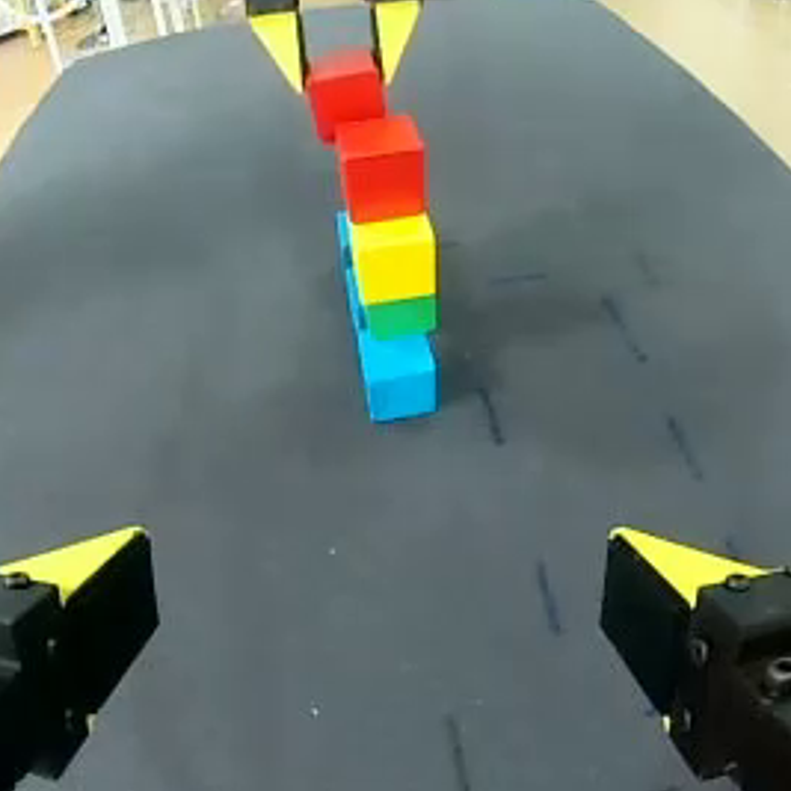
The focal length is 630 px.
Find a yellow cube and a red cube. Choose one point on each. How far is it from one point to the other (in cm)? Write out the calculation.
Yellow cube: at (392, 250), depth ≈ 23.4 cm
Red cube: at (377, 149), depth ≈ 22.1 cm
Offset across the image ≈ 3.6 cm
Depth offset = 23.4 - 22.1 = 1.3 cm
Straight-line distance = √(offset across the image² + depth offset²) = √(3.6² + 1.3²) = 3.8 cm
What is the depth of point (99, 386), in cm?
30.6
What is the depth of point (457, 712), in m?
0.191
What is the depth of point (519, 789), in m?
0.168
